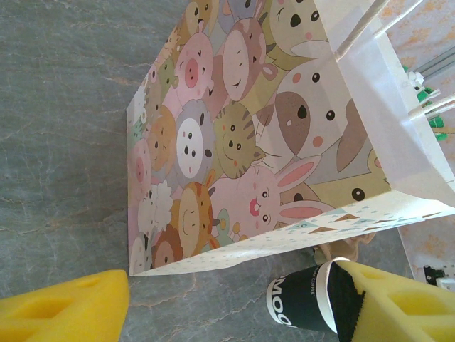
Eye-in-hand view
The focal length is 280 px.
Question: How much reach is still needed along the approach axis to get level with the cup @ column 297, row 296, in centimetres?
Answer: 17.3 cm.

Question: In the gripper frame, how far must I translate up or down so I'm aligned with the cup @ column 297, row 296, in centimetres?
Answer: Down 21.3 cm.

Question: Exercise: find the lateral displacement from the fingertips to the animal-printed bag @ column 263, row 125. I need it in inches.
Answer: Right 0.8 in.

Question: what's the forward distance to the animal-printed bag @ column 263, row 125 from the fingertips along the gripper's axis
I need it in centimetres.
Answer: 8.9 cm.

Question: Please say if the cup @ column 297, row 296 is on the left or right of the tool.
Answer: Right.

